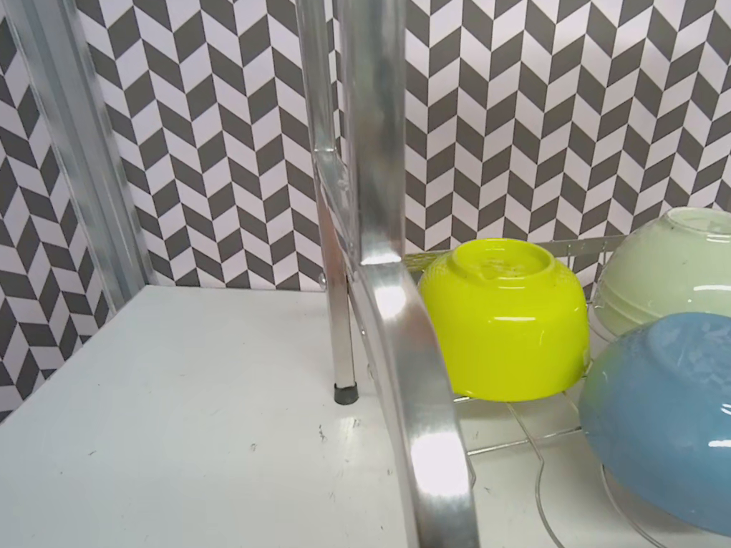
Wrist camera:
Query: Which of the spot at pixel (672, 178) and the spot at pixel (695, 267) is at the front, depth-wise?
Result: That would be the spot at pixel (695, 267).
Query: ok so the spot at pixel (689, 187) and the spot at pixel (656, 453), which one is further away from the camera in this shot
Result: Looks like the spot at pixel (689, 187).
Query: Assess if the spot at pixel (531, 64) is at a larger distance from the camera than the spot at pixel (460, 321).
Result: yes
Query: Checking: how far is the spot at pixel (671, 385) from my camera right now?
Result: It's roughly 18.8 centimeters from the lens.
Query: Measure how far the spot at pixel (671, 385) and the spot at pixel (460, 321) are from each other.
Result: Around 9.8 centimeters.
